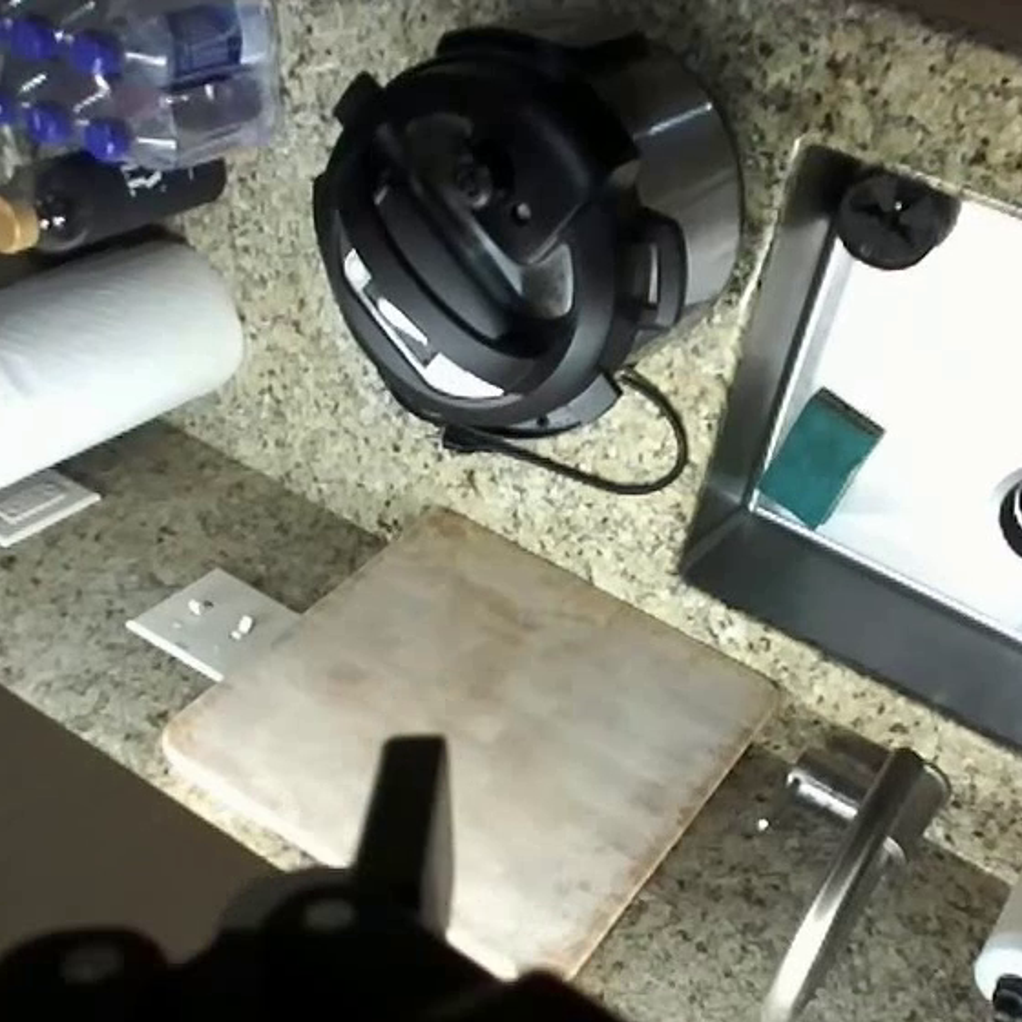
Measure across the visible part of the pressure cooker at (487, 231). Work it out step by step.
True size: about 27.5 cm
Edges: (315, 223), (736, 243)
Apparent size = sqrt((736 - 315)^2 + (243 - 223)^2) = 421 px
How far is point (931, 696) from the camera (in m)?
1.114
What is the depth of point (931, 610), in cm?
119.9
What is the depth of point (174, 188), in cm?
116.6
